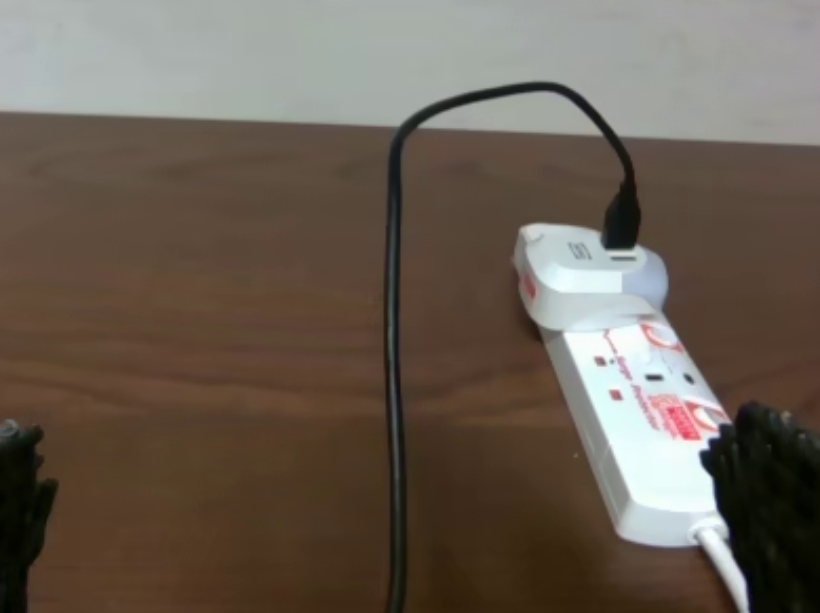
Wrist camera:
Aligning the TCP with the socket at x=643, y=434 requires a shift to the right.
Depth-wise, along the approach, the socket at x=643, y=434 lies in front of the fingers by 15.5 cm.
